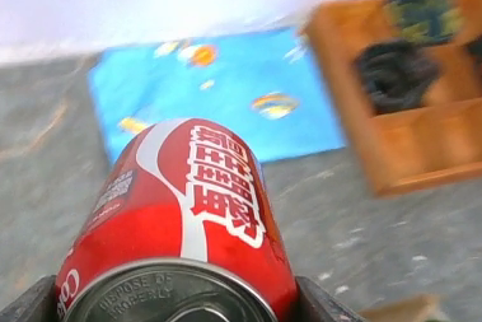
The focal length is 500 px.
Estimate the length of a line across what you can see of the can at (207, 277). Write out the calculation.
Real size ≈ 6.0 cm
Endpoints: (56, 284), (292, 274)
Size in the image = √((292 − 56)² + (284 − 274)²) = 236 px
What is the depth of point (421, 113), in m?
0.615
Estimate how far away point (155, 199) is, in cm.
12.5
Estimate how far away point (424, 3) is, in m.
0.657
